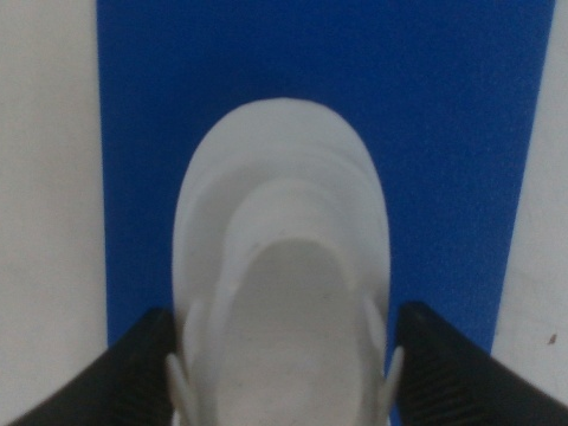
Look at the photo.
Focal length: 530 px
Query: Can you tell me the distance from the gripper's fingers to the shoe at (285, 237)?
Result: 1.1 inches
